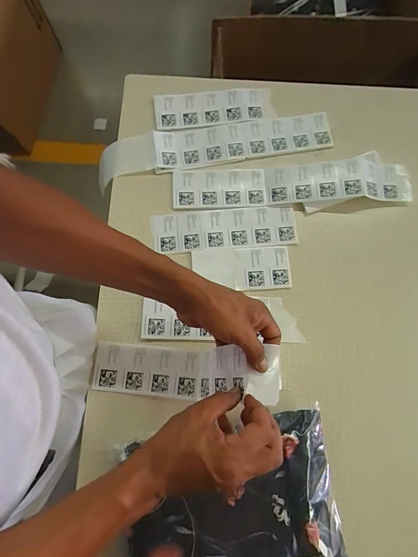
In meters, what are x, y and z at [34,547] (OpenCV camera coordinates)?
(-0.130, 0.201, 0.230)

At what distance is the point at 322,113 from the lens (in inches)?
21.02

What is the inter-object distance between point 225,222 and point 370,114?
1.116ft

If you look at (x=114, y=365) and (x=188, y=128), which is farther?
(x=188, y=128)

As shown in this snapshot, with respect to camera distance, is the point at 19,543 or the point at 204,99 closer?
the point at 19,543

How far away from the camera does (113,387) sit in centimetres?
43.8

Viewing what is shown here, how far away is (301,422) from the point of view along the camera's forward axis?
0.40 m

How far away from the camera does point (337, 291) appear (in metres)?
0.48

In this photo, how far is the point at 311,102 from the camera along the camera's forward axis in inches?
20.80

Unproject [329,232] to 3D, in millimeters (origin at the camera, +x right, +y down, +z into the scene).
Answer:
(196, -75, 502)

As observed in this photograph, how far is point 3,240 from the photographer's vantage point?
0.28m

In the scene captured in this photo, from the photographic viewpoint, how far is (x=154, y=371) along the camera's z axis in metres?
0.44

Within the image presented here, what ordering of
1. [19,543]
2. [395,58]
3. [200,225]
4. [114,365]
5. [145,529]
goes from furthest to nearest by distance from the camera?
[395,58]
[200,225]
[114,365]
[145,529]
[19,543]

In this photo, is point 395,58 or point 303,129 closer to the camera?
point 303,129

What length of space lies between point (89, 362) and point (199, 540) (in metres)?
0.24

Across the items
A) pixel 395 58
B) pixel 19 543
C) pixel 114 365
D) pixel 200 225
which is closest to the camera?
pixel 19 543

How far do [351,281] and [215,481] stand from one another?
1.156ft

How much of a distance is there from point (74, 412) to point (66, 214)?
0.25 meters

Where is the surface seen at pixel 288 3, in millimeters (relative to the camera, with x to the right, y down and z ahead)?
(290, -1007, 1128)

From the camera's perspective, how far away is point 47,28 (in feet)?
4.00

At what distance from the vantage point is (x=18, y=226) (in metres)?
0.27

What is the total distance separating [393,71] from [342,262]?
0.84 meters

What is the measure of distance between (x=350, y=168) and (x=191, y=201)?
0.843 feet
